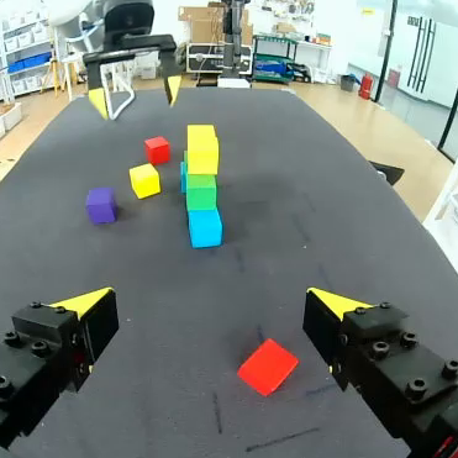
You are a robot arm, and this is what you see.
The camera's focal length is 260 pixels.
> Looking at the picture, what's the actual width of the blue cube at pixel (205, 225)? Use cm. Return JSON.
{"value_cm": 3}
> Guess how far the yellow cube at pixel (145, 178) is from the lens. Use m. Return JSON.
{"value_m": 0.32}
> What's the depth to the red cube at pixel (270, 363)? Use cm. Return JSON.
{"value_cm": 15}
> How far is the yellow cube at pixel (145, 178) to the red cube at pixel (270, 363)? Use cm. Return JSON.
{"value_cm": 25}
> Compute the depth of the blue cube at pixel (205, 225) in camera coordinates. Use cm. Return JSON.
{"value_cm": 26}
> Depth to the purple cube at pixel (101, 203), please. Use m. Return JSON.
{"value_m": 0.27}
